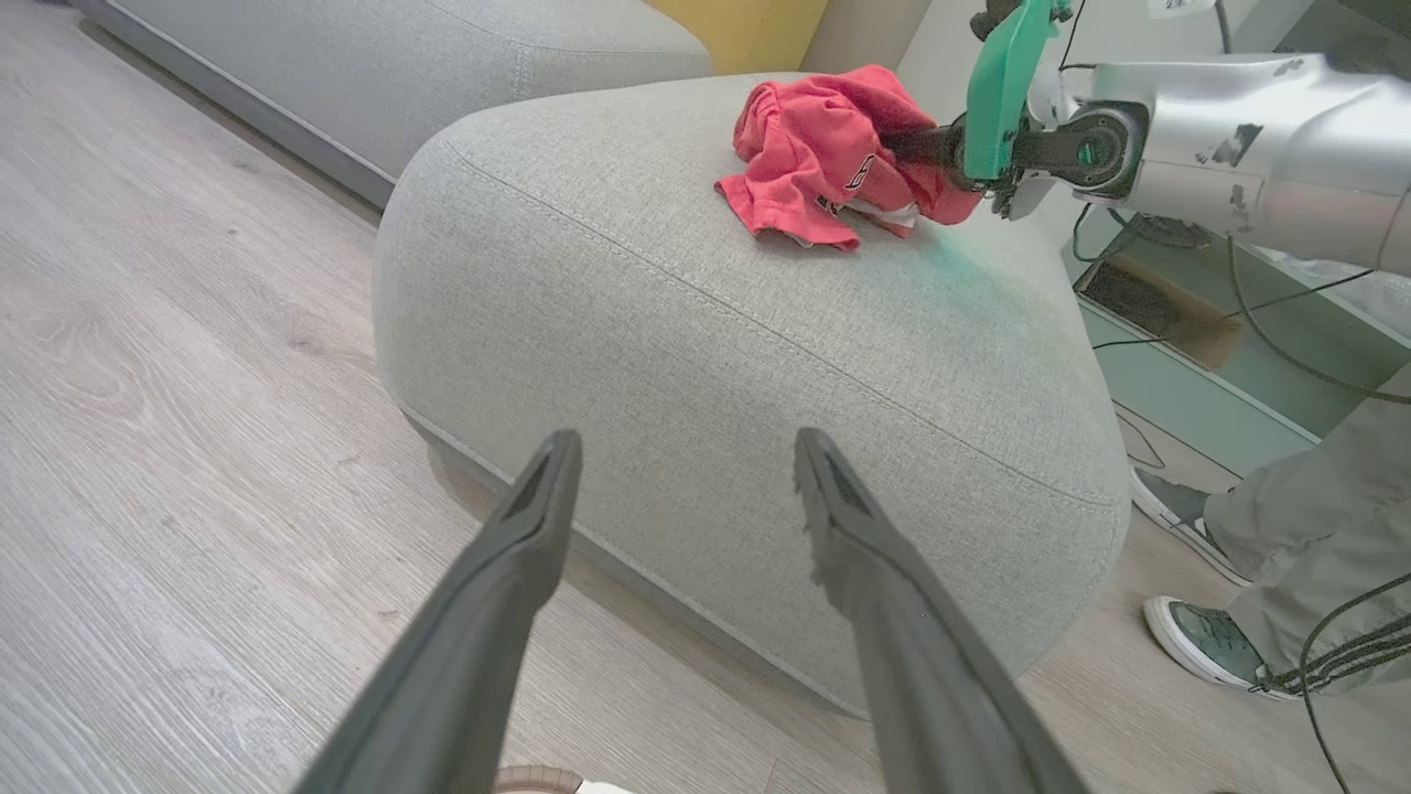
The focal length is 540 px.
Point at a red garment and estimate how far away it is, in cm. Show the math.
Location: (820, 156)
Endpoints: (719, 180), (936, 146)
Size in the image = √((936 - 719)² + (180 - 146)²) = 220 px
True size ≈ 15.0 cm
Distance from the camera = focal length · true size / size in the image = 540 · 15.0 / 220 = 36.8 cm
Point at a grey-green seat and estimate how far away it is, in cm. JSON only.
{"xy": [717, 330], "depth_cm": 31.3}
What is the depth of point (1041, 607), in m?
0.316
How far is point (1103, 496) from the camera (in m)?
0.309
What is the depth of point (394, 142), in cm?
67.2
